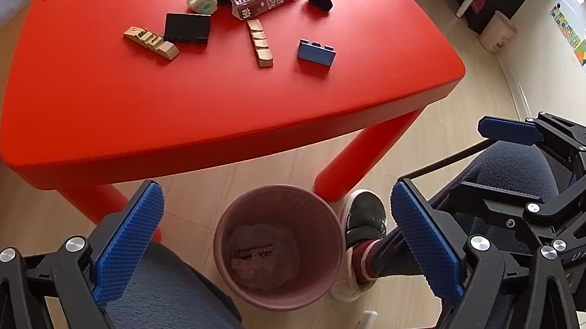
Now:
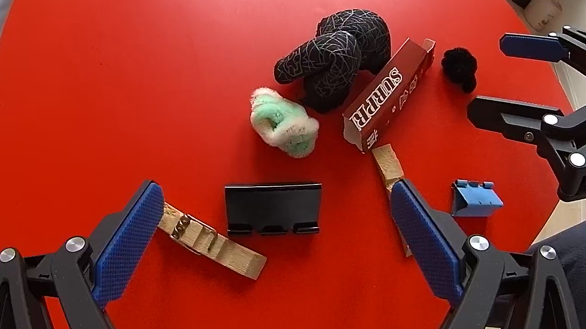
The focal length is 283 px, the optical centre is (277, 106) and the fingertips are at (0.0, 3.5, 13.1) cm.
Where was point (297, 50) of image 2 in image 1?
out of view
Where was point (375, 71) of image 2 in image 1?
out of view
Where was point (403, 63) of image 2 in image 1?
out of view
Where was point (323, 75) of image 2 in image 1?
out of view
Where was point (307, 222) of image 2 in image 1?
[202, 38]
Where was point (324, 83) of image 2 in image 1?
out of view
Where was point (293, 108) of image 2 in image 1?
out of view
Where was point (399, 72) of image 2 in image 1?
out of view
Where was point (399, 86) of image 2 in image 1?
out of view
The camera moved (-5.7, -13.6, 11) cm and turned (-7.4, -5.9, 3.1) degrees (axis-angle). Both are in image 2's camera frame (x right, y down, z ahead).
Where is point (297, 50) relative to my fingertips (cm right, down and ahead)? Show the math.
Match in image 1: out of view, so can't triangulate
Estimated depth ≈ 13.5 cm
Right of the camera = (x - centre x) × depth / focal length = (297 - 277) × 13.5 / 283 = 1.0 cm
Down from the camera = (y - centre y) × depth / focal length = (50 - 106) × 13.5 / 283 = -2.7 cm
From the fingertips = (right, down, depth) - fingertips = (1.0, -2.7, 13.5) - (0.0, 3.5, 13.1) = (1.0, -6.2, 0.4) cm
Between the fingers? no
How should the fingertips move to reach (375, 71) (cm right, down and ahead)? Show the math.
Match in image 1: out of view, so can't triangulate
Estimated depth ≈ 15.4 cm
Right of the camera ≈ 5.6 cm
Down from the camera ≈ -2.0 cm
From the fingertips = (right, down, depth) - fingertips = (5.6, -2.0, 15.4) - (0.0, 3.5, 13.1) = (5.6, -5.5, 2.3) cm
Between the fingers? no
